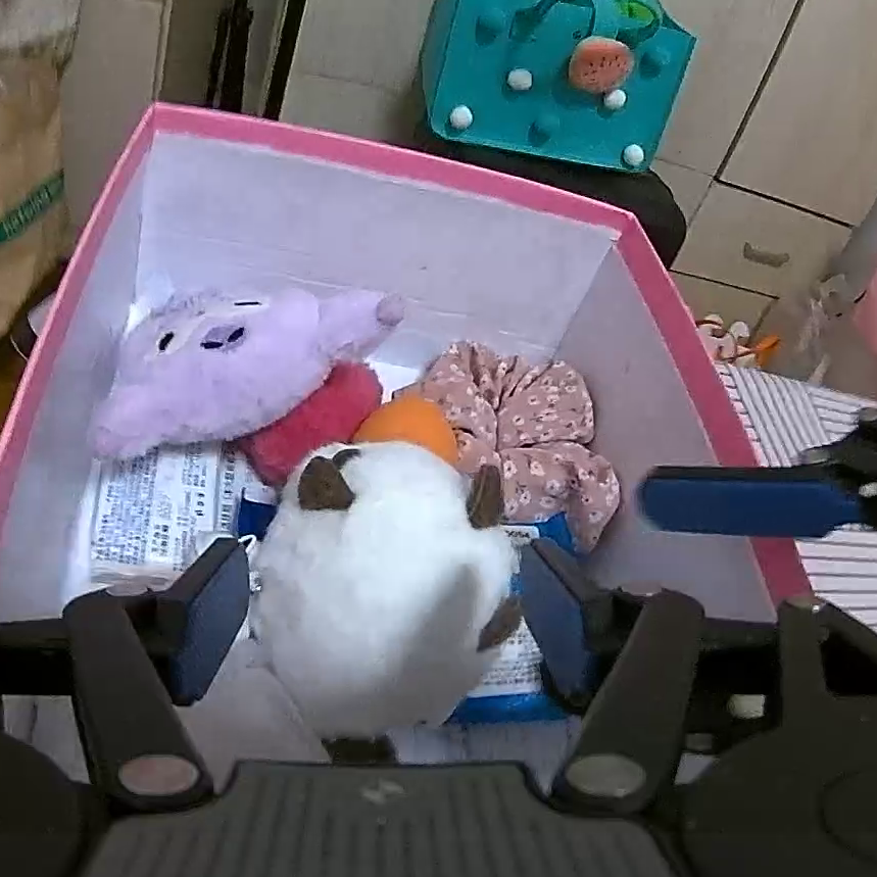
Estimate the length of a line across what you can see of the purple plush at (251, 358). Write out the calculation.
Actual span ~ 9.2 cm
Opposite edges: (114, 385), (388, 333)
Span in the image = sqrt((388 - 114)**2 + (385 - 333)**2) = 279 px
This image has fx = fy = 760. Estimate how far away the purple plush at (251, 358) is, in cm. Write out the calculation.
Depth = focal length * actual span / span in the image = 760 * 9.2 / 279 = 25.1 cm
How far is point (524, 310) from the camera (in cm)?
33.8
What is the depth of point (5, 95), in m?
0.852
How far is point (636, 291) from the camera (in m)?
0.295
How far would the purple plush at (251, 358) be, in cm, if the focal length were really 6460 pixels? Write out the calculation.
Depth = focal length * actual span / span in the image = 6460 * 9.2 / 279 = 213.0 cm
